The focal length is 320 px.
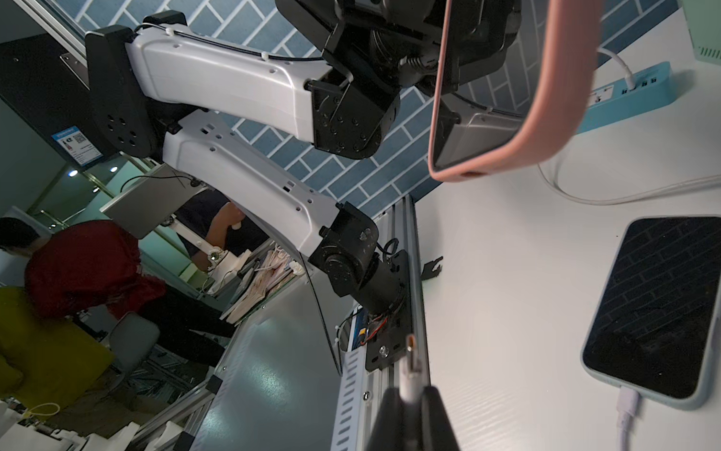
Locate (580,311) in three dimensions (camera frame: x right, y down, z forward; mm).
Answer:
(194, 71, 264)

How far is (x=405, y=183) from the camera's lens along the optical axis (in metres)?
0.685

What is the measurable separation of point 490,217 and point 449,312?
0.146 metres

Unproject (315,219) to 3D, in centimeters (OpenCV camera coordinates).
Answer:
(-5.2, -0.7, 40.5)

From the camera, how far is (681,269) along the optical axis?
8.71 inches

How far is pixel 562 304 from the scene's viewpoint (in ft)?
0.917

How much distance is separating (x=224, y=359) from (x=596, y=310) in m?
0.770

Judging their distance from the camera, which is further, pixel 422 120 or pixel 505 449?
pixel 422 120

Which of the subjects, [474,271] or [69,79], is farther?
[69,79]

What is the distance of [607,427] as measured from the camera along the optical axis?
202 millimetres

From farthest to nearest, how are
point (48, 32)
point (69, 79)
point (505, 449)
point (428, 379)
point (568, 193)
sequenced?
point (69, 79), point (48, 32), point (568, 193), point (428, 379), point (505, 449)

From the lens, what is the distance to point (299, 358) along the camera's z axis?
55.4cm

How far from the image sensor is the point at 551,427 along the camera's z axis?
22.7cm

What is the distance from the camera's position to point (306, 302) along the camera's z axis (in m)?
0.694

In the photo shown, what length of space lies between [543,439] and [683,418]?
0.088m

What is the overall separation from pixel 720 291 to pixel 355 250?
1.091ft

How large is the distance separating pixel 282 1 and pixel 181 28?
0.562 ft

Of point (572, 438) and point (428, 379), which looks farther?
point (428, 379)

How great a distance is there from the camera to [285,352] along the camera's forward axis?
606mm

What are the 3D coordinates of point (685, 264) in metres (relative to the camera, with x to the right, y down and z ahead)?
(0.253, 0.029, 0.222)

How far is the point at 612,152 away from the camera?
35.4 centimetres

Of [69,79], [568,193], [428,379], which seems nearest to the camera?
[428,379]

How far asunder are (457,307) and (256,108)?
0.292 metres
